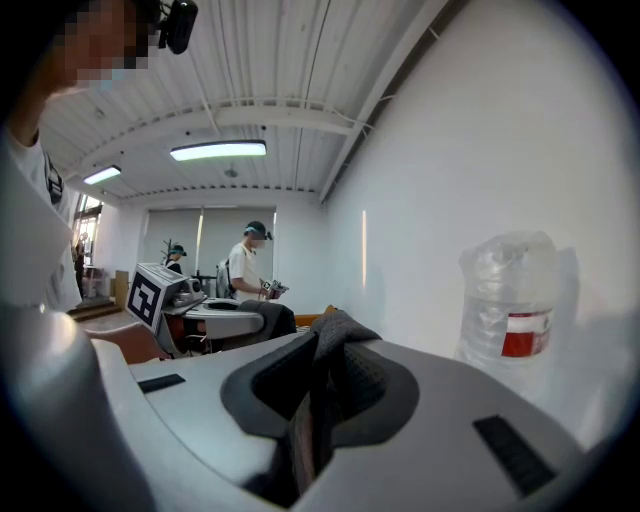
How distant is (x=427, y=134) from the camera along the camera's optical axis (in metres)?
0.64

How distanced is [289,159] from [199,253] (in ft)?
8.66

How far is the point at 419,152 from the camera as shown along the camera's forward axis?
2.410 feet

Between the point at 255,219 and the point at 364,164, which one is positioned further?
the point at 255,219

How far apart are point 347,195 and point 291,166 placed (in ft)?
3.57

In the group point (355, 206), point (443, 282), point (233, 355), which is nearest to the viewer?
point (233, 355)

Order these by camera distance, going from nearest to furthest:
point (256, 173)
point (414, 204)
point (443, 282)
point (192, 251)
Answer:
point (443, 282) < point (414, 204) < point (256, 173) < point (192, 251)

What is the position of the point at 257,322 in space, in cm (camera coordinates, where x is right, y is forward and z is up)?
(-8.3, 16.8, -8.0)

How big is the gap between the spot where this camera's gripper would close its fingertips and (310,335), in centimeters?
1.0

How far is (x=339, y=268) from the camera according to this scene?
212.4cm

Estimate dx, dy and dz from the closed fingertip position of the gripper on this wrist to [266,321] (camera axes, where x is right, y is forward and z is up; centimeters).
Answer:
(-6.5, 6.4, -2.6)

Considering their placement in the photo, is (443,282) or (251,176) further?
(251,176)

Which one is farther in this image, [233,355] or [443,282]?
[443,282]

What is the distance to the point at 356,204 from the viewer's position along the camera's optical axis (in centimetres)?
168.0

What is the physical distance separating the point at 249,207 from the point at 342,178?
2.04 m

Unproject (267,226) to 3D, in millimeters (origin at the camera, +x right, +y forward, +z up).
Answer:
(-1212, 3038, 651)

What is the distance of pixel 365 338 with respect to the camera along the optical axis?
0.09 meters

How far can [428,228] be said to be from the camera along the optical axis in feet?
2.38

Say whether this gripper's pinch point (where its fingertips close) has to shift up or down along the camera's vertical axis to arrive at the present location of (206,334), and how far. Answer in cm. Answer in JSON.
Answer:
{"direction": "down", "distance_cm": 4.3}

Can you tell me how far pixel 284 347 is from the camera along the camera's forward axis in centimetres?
7.6

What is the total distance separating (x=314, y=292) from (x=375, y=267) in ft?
6.05

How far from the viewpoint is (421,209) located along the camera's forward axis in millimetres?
775

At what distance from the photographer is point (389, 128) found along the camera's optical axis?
99.2 cm

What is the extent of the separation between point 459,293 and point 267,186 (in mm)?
3284

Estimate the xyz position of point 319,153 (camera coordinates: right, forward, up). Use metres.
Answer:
(-0.077, 1.911, 1.489)

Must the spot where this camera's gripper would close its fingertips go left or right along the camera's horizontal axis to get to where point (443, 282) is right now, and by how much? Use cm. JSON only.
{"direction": "right", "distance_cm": 58.6}

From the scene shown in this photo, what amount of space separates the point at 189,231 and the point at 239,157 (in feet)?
6.83
